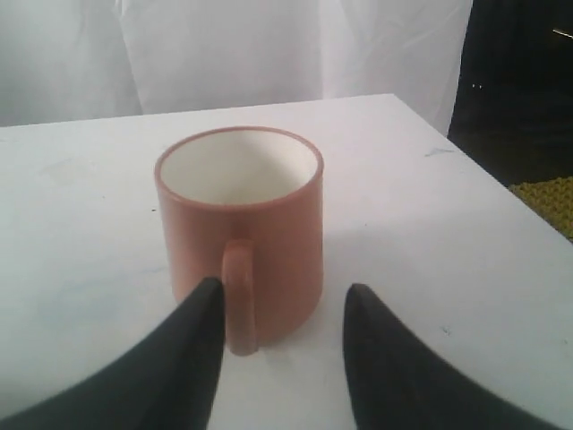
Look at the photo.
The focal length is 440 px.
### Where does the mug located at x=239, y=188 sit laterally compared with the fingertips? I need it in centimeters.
Left by 2.5 cm

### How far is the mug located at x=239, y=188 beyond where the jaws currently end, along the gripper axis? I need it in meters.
0.144 m

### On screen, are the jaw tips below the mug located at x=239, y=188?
Yes

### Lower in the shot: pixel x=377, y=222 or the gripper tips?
The gripper tips

